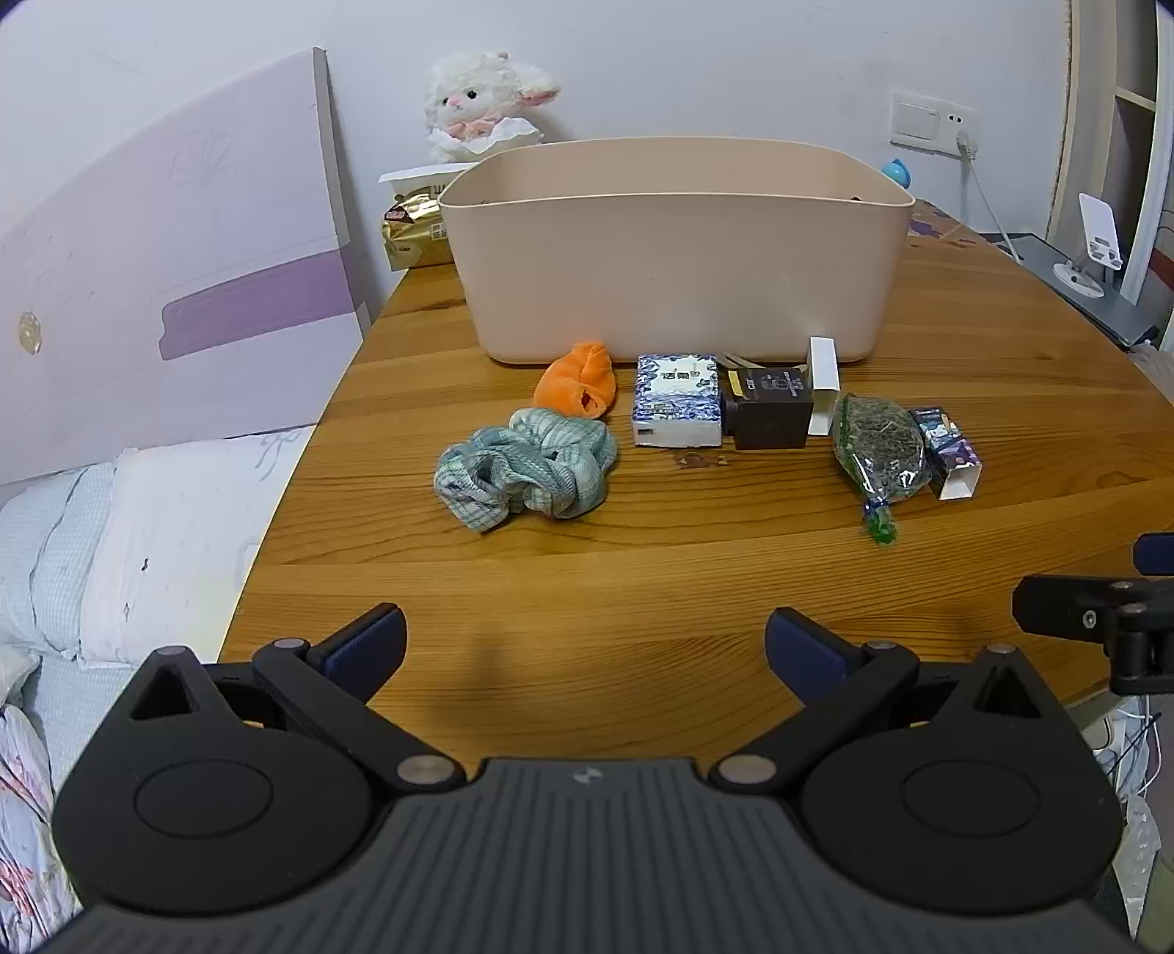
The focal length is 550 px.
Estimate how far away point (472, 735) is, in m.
0.19
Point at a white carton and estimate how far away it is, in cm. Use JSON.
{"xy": [822, 386], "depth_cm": 27.4}
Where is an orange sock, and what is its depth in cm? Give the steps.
Position in the image: (575, 381)
Opposite edges: (547, 368), (617, 388)
Size in the image = √((617 − 547)² + (388 − 368)²) = 73 px
Physical size ≈ 4.3 cm
Depth = focal length × physical size ÷ size in the image = 550 × 4.3 ÷ 73 = 32.4 cm
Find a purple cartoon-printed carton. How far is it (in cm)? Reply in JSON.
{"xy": [948, 450], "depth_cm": 24.2}
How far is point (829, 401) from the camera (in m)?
0.28
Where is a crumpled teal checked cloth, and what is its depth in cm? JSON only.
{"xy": [524, 471], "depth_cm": 23.5}
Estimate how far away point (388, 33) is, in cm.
50.6
